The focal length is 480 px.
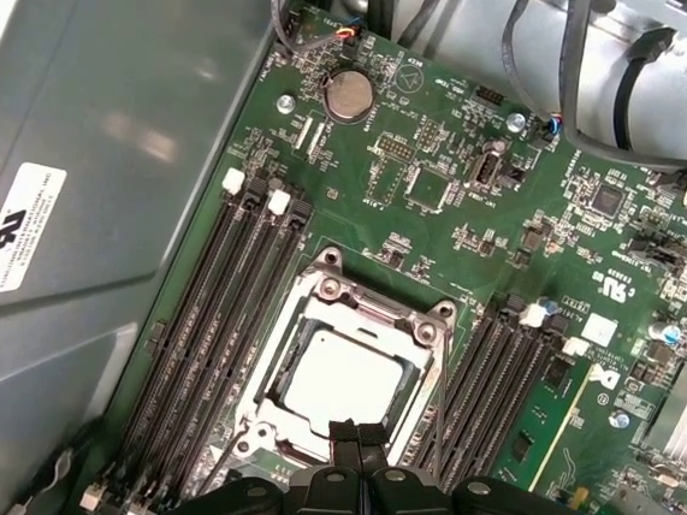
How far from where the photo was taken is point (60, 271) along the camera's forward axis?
0.124 m

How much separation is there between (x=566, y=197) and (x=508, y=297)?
0.182 ft

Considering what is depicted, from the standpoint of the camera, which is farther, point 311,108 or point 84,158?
point 311,108

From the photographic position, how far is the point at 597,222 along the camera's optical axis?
0.699 ft

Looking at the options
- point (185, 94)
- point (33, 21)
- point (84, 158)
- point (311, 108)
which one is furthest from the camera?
point (311, 108)

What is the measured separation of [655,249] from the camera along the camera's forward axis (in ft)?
0.669

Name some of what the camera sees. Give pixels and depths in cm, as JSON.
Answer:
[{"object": "cover", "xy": [271, 377], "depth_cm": 20.6}, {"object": "board", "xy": [425, 118], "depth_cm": 20.9}, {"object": "chip", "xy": [347, 377], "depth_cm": 20.5}, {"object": "socket", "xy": [380, 300], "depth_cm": 20.7}]

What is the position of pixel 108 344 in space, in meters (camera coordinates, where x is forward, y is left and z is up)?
(0.195, 0.098, -0.037)

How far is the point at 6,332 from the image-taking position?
0.112 m

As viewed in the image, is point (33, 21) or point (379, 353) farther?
point (379, 353)

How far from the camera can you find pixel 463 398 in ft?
0.705

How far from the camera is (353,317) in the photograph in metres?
0.205

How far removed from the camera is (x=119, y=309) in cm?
17.8

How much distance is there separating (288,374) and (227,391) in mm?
27

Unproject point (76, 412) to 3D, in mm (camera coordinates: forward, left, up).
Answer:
(194, 112, -65)

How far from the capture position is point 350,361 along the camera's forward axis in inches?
8.04

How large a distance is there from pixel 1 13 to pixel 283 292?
6.24 inches

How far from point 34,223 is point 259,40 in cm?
12.8
